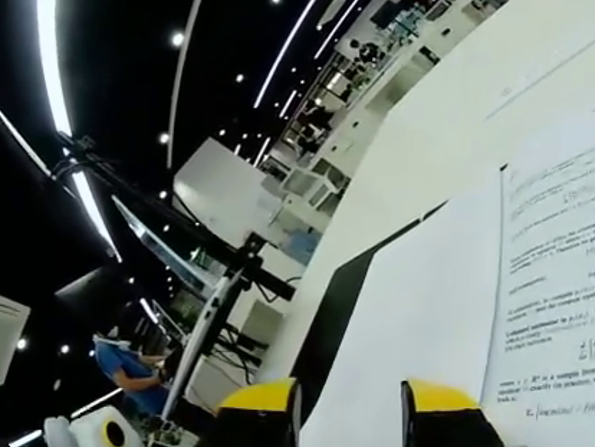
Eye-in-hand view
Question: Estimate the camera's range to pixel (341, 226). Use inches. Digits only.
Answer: 23.7

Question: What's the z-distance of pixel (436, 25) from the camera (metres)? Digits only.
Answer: 1.888

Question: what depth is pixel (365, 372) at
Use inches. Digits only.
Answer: 8.7

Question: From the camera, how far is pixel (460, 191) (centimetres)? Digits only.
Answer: 26.1

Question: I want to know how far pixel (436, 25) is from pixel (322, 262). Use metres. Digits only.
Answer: 2.379

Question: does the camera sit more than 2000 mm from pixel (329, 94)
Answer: yes

